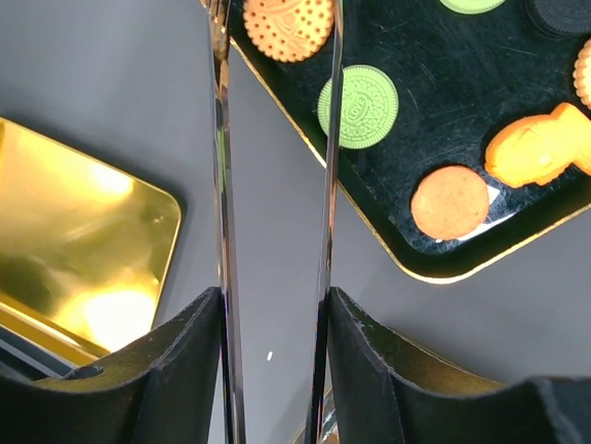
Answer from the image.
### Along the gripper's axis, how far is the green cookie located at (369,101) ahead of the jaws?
Still 12.2 centimeters.

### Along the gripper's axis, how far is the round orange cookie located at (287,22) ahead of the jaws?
Still 14.7 centimeters.

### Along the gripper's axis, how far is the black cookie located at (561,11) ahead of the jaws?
Still 12.3 centimeters.

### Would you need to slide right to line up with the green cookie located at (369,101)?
Yes

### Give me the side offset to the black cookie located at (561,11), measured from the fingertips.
My estimate is 13.5 centimeters right.

